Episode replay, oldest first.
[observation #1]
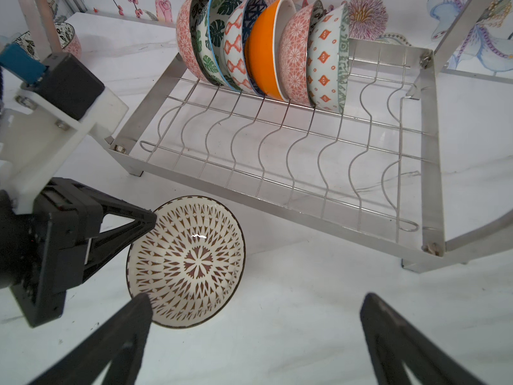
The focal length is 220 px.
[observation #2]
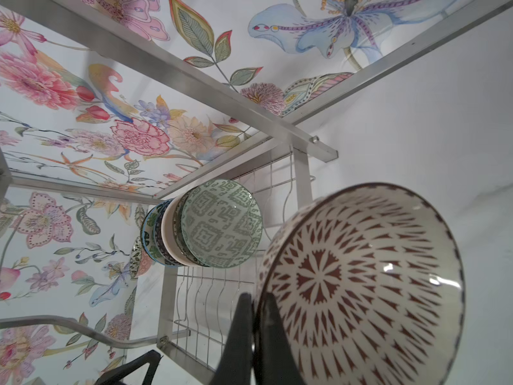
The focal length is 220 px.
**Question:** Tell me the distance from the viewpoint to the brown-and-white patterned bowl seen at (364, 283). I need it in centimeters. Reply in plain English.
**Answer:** It's 14.1 cm away.

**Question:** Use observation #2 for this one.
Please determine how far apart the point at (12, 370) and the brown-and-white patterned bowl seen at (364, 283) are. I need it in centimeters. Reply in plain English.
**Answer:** I get 98.7 cm.

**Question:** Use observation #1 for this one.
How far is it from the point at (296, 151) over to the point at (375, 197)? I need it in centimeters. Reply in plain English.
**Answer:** roughly 12.1 cm

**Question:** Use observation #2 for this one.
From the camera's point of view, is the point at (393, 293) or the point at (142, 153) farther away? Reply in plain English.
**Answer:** The point at (142, 153) is further away.

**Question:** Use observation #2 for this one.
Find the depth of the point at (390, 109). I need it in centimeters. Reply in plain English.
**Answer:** About 24.7 cm.

